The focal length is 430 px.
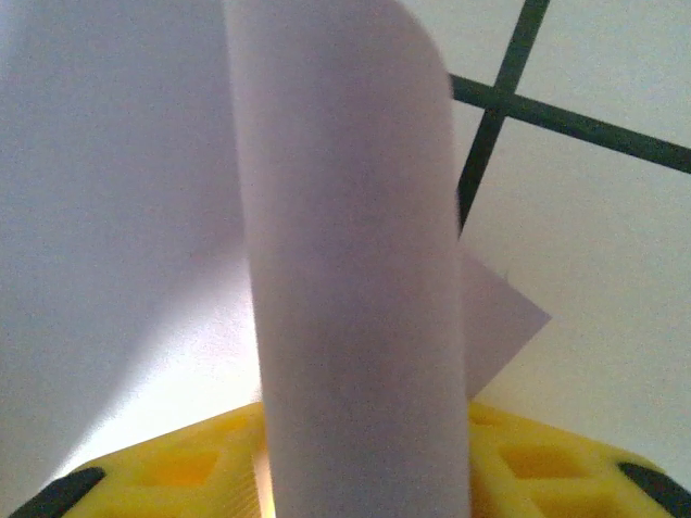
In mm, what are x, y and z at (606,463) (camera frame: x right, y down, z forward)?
(38, 30, 62)

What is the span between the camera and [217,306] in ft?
0.304

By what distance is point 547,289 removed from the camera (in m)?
0.085

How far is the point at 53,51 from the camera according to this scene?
83mm

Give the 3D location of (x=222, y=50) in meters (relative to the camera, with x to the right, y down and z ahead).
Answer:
(-0.023, -0.039, 0.080)

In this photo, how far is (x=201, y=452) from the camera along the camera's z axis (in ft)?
0.232

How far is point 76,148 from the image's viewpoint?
0.087 metres

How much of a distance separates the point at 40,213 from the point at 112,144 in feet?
0.077

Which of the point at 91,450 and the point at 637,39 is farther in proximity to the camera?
the point at 91,450

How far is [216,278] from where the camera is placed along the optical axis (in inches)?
3.59

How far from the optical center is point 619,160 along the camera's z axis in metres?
0.078

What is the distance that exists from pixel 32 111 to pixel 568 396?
0.126 m

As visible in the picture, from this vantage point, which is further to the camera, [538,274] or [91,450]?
[91,450]

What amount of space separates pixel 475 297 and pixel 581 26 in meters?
0.051

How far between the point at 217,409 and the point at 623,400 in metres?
0.089

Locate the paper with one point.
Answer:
(351,270)

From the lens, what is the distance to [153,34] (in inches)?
3.17
